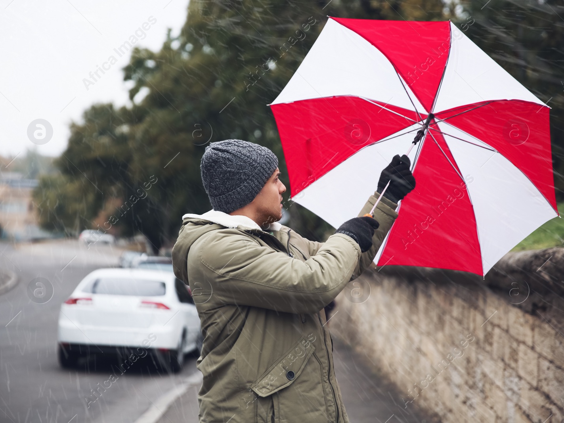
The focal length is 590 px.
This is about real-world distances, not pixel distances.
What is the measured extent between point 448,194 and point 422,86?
1.74ft

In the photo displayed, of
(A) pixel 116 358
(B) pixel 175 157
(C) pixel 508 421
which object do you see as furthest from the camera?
(B) pixel 175 157

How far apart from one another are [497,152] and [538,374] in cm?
182

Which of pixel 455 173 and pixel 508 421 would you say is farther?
pixel 508 421

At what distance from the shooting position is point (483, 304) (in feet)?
15.7

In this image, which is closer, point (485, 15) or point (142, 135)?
point (485, 15)

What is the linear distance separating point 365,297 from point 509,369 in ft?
19.5

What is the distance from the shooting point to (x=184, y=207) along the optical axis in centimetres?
2749

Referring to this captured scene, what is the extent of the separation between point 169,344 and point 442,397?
14.6 ft

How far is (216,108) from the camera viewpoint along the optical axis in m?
18.0

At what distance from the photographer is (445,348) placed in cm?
565

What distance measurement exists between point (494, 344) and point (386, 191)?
2.65 meters

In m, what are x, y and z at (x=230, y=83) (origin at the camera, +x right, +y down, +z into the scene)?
(-1.43, -3.53, 16.29)

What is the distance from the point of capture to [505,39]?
789cm

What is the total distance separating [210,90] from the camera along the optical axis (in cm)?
1856

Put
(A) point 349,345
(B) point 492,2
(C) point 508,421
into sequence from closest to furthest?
(C) point 508,421
(B) point 492,2
(A) point 349,345

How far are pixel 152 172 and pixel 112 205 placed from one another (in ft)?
74.0

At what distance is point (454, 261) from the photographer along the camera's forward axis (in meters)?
2.93

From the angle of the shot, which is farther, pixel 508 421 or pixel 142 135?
pixel 142 135

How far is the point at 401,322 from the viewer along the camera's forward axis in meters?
7.44

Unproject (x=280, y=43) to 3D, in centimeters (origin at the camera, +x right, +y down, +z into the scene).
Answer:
(-4, -369, 1301)

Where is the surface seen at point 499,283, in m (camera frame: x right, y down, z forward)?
(1.59, 0.53, 4.33)

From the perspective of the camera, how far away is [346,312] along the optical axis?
1217 cm
